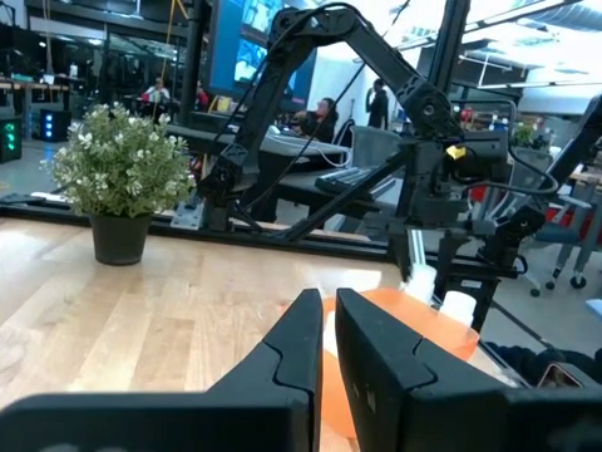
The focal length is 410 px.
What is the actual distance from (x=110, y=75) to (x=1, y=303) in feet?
14.083

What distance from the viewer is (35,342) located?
364 mm

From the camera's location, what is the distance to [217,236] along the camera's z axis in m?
0.716

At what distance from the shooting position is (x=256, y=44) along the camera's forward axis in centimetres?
101.7

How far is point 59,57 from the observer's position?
3.925m

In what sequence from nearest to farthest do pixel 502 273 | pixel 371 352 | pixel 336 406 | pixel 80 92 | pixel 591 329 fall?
pixel 371 352 < pixel 336 406 < pixel 502 273 < pixel 591 329 < pixel 80 92

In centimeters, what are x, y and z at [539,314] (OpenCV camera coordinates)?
(154.6, 57.4, 265.5)

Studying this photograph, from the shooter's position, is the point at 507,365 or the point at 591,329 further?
the point at 591,329

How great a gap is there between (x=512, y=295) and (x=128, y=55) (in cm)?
406.3

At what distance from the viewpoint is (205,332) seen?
439 millimetres

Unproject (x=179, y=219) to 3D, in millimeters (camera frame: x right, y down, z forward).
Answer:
(-224, -12, 742)

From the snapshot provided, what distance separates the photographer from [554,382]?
16.02 inches

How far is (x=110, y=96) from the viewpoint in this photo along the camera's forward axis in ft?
13.472

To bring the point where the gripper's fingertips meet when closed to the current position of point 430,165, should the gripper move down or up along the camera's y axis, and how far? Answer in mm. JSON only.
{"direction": "up", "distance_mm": 105}

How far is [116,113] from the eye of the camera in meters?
0.498

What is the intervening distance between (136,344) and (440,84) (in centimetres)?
62.6

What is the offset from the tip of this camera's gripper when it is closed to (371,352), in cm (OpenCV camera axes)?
(0.6, 0.3, -3.5)

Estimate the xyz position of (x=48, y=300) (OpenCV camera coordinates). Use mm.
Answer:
(-278, 82, 433)

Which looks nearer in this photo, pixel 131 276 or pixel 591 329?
pixel 131 276

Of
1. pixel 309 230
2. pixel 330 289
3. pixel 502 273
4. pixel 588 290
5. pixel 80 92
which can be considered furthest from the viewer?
pixel 80 92

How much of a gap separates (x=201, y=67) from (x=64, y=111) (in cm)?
377.8

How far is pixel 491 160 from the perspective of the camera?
0.549 metres

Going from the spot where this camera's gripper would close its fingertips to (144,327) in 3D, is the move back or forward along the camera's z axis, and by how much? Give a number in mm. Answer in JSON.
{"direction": "forward", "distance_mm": 314}

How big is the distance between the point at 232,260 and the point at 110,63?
417.9cm

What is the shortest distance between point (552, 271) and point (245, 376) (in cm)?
376.4

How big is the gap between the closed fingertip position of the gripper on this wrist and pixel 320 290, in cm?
50.1
